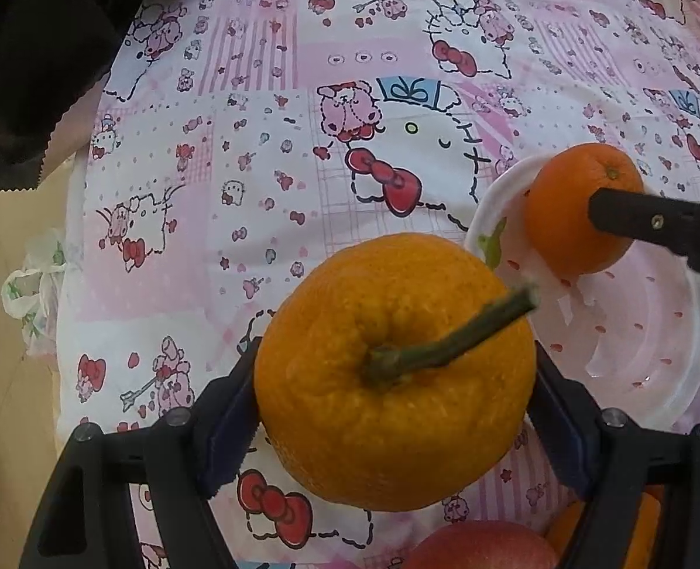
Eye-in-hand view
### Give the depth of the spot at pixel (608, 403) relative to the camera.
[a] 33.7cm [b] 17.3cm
b

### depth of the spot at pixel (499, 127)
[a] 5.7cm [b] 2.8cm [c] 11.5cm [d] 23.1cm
d

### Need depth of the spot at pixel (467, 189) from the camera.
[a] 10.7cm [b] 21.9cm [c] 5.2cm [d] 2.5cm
b

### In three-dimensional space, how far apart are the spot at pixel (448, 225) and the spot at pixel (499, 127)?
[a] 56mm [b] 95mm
b

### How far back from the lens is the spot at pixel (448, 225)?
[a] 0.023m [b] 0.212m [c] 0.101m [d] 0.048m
b

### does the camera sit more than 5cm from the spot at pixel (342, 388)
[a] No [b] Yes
b

